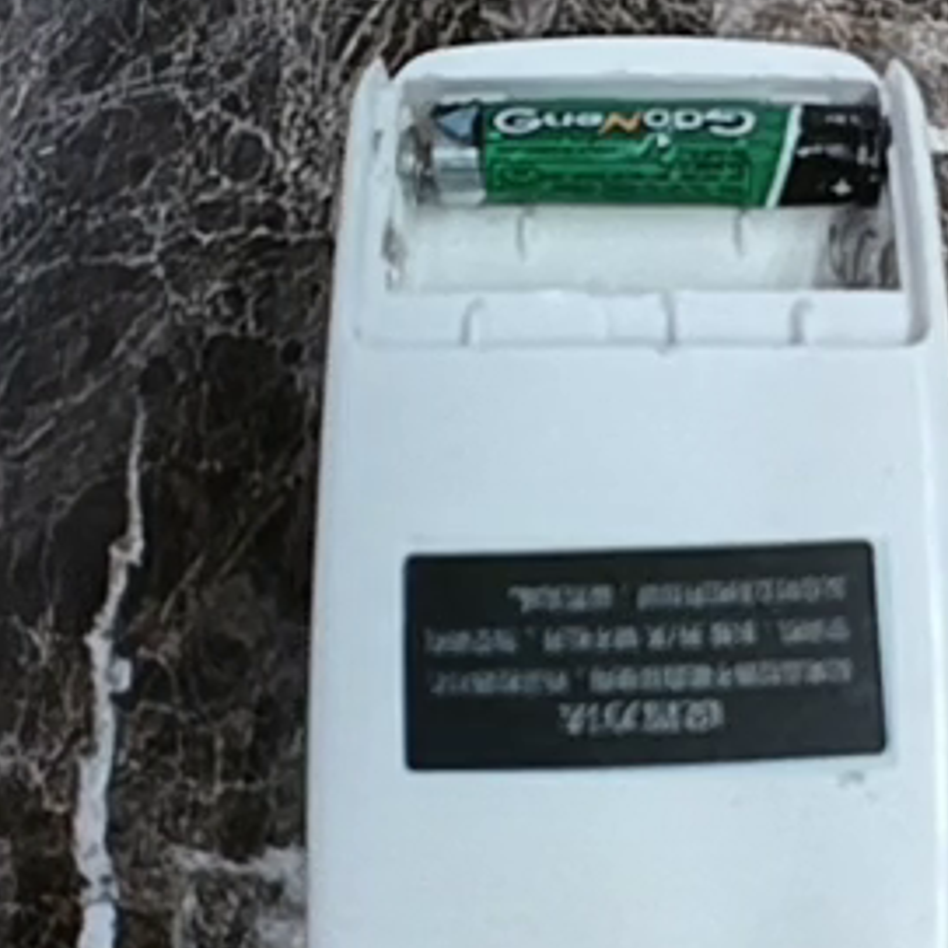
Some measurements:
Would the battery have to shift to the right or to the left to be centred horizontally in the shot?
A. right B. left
B
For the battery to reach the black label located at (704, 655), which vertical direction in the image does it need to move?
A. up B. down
B
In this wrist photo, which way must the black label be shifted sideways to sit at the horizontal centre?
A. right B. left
B
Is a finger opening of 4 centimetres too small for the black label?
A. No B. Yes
A
